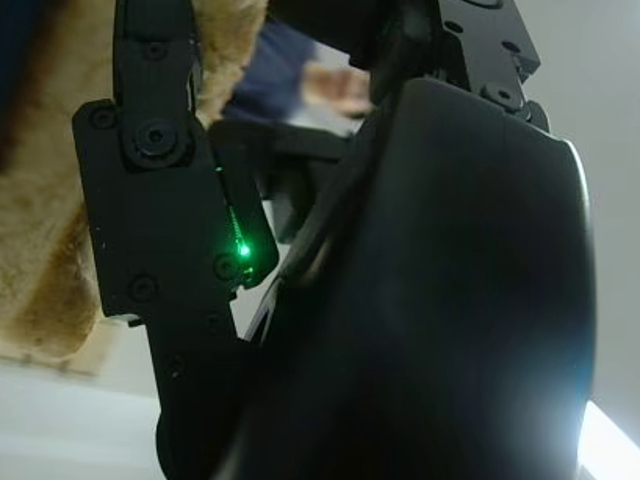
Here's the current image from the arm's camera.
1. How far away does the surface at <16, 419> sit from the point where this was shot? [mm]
The surface at <16, 419> sits about 3545 mm away.
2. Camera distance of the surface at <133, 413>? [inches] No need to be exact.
I'd say 153 in.
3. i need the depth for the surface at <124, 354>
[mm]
Estimated at 3805 mm.
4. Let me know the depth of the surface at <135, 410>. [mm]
The camera is 3874 mm from the surface at <135, 410>.
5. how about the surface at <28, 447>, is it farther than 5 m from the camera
no
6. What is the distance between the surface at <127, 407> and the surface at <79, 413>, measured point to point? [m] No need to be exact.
Roughly 0.37 m.
